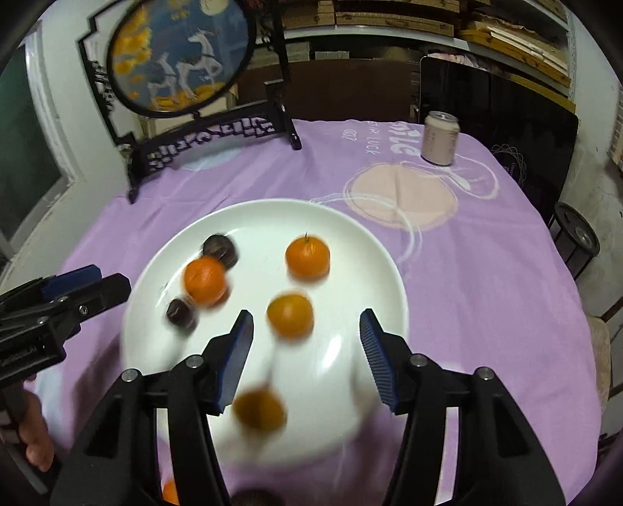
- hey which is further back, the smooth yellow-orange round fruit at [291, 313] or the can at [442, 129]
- The farther one is the can.
